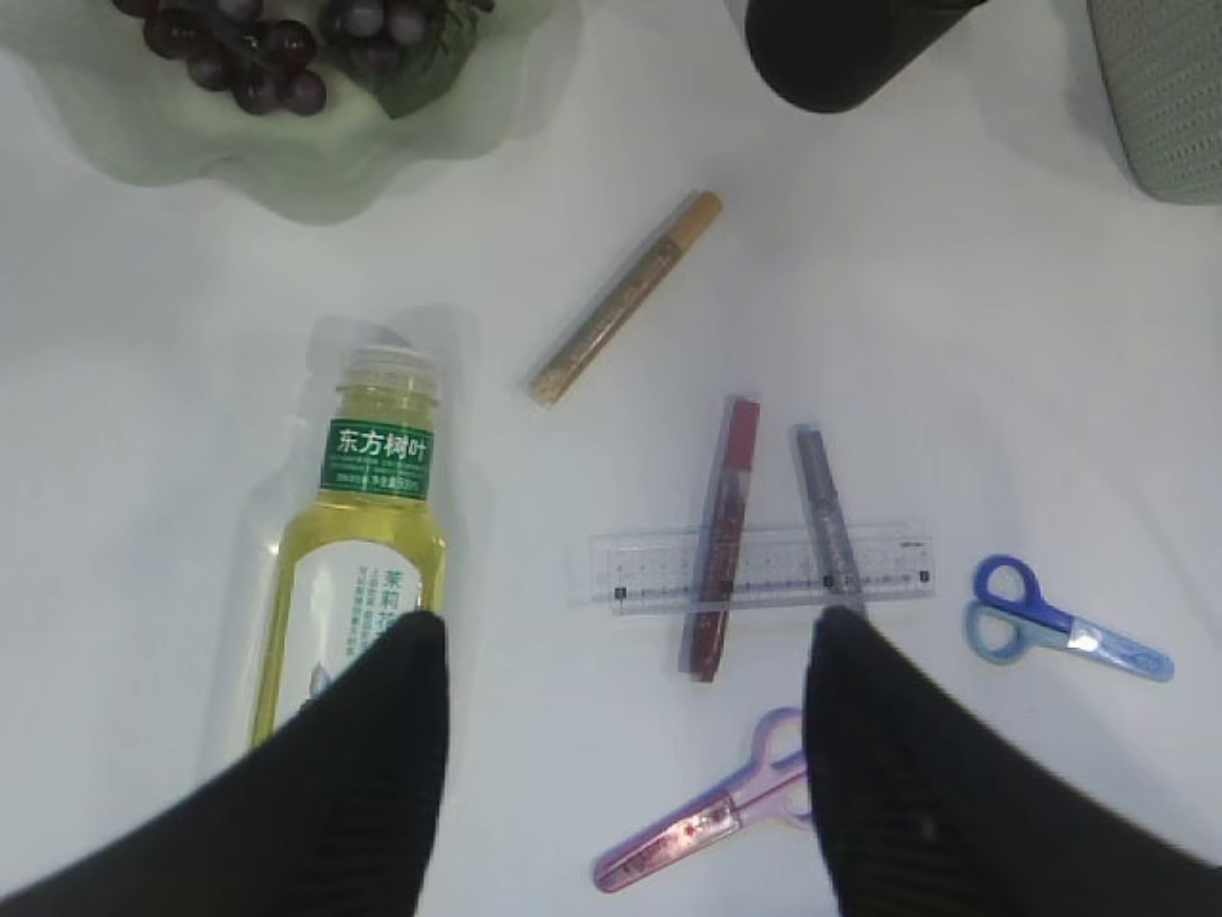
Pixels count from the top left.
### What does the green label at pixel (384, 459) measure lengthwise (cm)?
3.9

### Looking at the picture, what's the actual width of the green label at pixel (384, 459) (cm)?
2.6

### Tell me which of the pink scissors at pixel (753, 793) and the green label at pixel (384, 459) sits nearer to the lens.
green label

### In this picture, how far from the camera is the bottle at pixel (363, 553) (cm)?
33.8

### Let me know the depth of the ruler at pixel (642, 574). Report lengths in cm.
42.5

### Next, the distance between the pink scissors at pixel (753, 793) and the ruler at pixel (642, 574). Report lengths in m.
0.110

